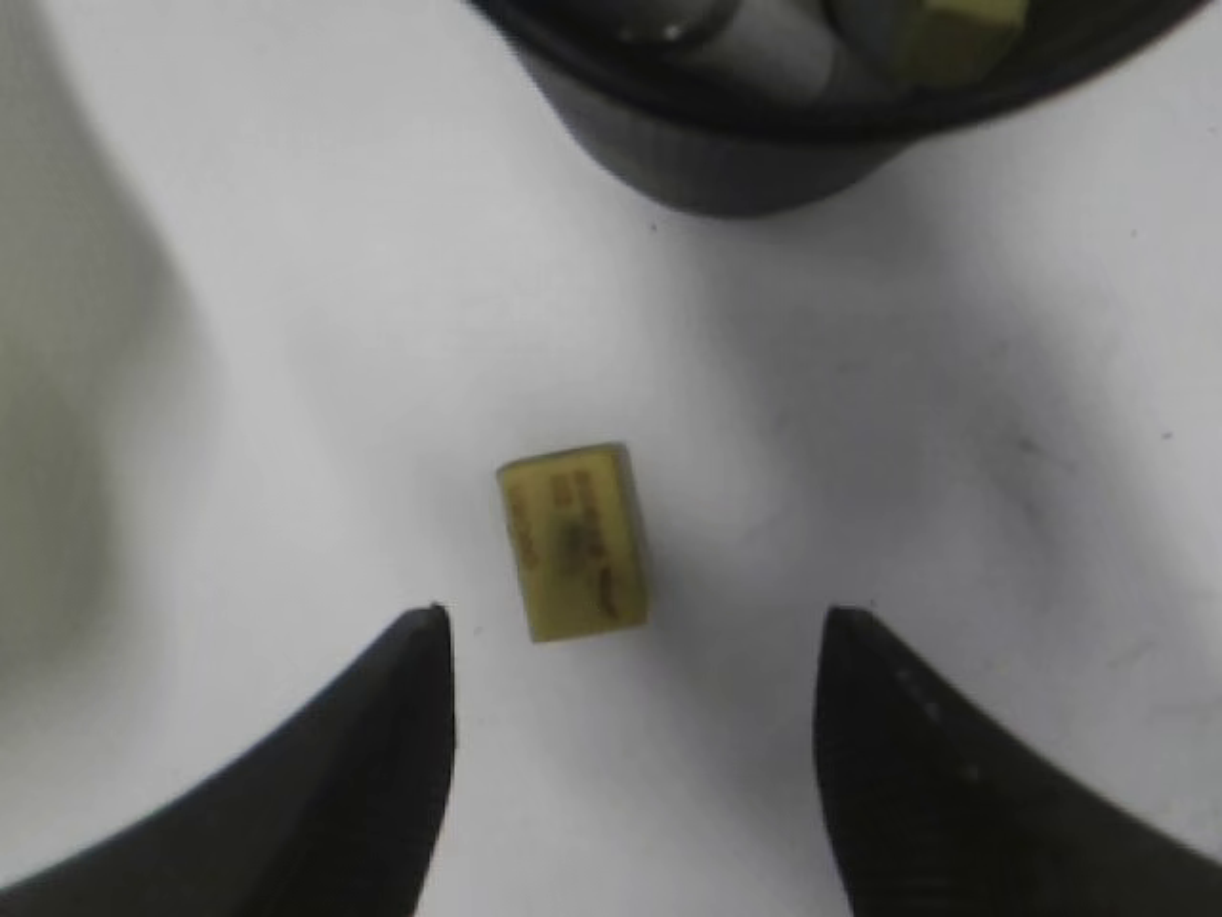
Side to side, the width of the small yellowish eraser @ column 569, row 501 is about 0.9 inches.
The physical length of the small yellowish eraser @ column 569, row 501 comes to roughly 1.3 inches.
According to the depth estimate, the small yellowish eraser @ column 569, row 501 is 6.5 inches from the camera.
